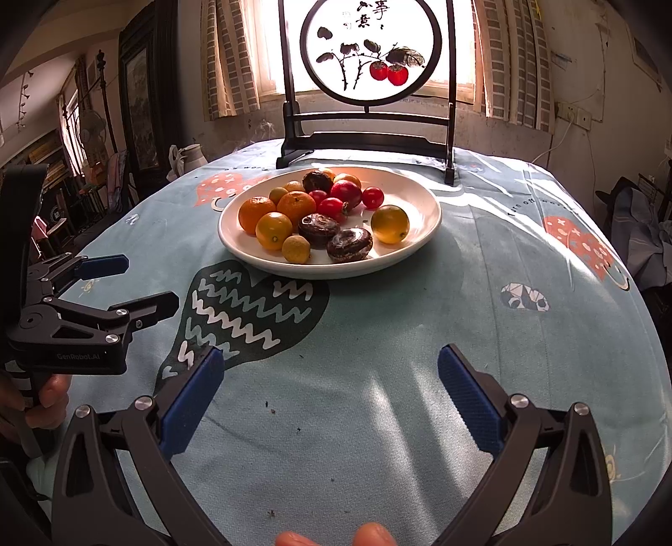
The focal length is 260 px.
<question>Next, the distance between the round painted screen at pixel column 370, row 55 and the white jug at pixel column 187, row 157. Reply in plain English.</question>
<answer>Measured point to point, the round painted screen at pixel column 370, row 55 and the white jug at pixel column 187, row 157 are 899 millimetres apart.</answer>
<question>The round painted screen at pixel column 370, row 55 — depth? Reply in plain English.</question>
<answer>The range from the camera to the round painted screen at pixel column 370, row 55 is 362 millimetres.</answer>
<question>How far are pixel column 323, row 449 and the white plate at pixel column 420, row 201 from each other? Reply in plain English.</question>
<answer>Pixel column 323, row 449 and the white plate at pixel column 420, row 201 sit about 290 millimetres from each other.</answer>
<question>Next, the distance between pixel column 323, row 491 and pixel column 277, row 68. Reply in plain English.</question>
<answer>The direct distance between pixel column 323, row 491 and pixel column 277, row 68 works out to 1539 millimetres.</answer>
